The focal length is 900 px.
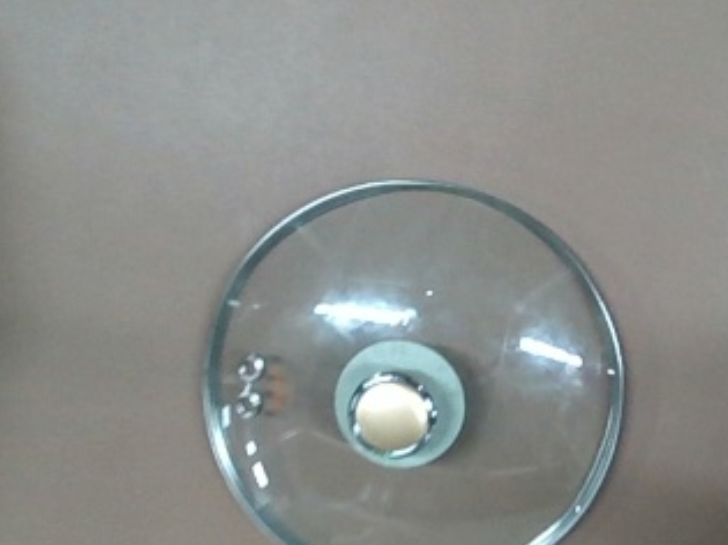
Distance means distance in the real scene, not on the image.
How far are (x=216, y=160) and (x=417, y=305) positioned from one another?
5.58 inches

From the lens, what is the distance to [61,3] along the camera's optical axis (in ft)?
1.75

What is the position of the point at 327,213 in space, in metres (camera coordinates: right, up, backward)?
(-0.020, 0.033, -0.514)

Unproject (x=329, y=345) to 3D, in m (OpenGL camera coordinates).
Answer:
(-0.019, -0.042, -0.517)

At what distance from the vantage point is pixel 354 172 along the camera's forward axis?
510 millimetres

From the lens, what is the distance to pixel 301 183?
0.52 meters

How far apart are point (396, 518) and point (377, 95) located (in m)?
0.24

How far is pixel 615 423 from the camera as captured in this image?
48.9cm

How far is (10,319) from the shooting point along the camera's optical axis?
55.3 centimetres

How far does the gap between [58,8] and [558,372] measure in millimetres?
351

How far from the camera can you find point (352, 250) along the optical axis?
0.51 meters

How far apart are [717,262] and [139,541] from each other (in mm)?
379

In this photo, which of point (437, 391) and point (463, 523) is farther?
point (463, 523)

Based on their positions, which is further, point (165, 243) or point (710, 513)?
point (165, 243)

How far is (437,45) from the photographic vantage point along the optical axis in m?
0.50

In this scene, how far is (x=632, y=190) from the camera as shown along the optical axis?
0.48 metres

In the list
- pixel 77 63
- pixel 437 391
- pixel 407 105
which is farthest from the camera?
pixel 77 63

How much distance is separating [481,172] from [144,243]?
200 millimetres

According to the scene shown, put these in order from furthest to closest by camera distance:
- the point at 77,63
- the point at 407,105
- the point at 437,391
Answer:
1. the point at 77,63
2. the point at 407,105
3. the point at 437,391

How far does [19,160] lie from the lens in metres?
0.55

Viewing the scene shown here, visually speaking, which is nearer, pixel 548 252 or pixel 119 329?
pixel 548 252

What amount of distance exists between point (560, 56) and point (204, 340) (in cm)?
25.8

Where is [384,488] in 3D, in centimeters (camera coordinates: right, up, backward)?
(1.3, -12.6, -51.7)
